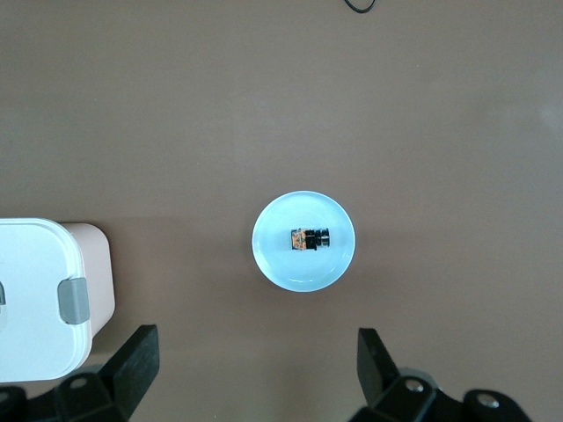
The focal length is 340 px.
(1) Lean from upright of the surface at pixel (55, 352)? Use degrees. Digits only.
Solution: 88
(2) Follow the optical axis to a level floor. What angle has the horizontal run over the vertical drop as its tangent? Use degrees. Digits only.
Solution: 6
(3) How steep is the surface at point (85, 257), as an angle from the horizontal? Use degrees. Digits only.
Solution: 74
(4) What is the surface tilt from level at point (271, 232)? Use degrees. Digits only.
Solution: 4
